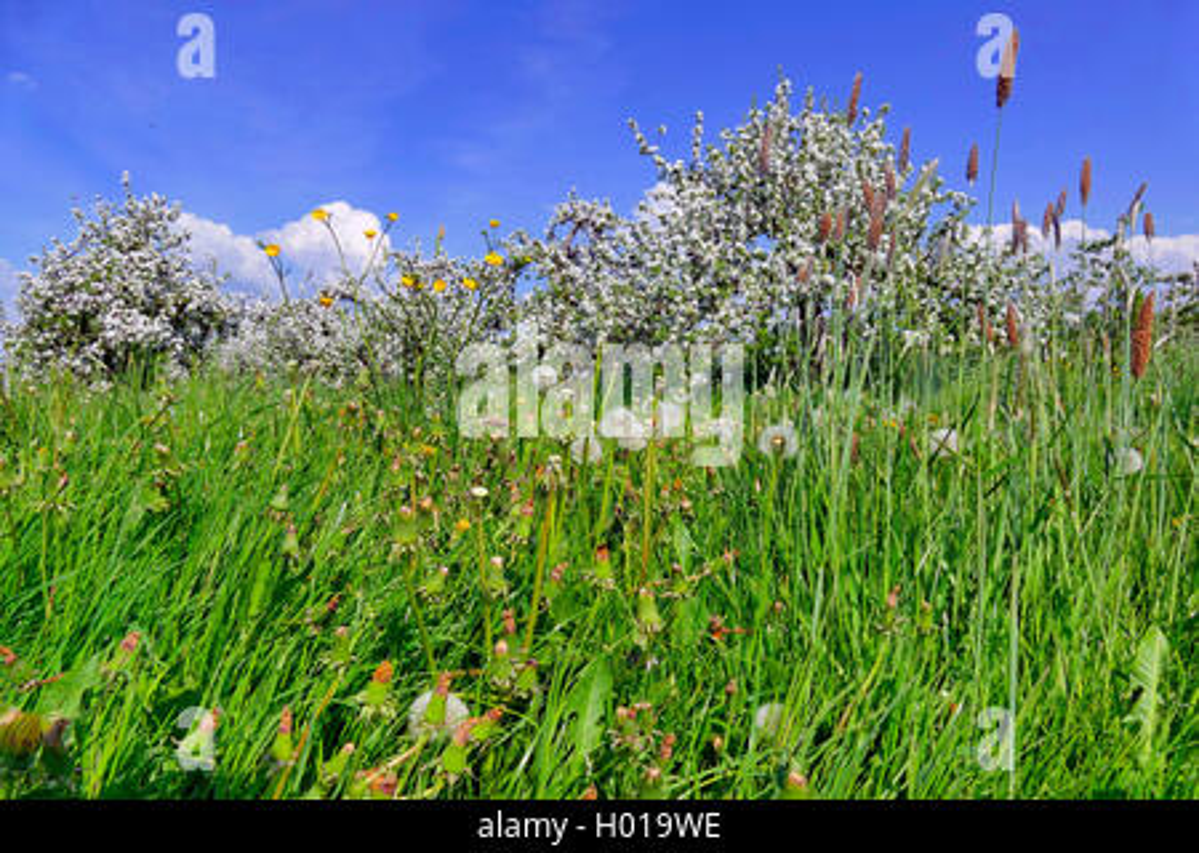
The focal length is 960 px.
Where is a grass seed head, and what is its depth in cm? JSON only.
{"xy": [1144, 337], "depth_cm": 71.7}
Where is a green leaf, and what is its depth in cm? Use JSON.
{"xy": [1147, 689], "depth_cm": 65.2}
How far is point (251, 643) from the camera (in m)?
0.712
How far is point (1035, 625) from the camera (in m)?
0.745
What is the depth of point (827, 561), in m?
0.783
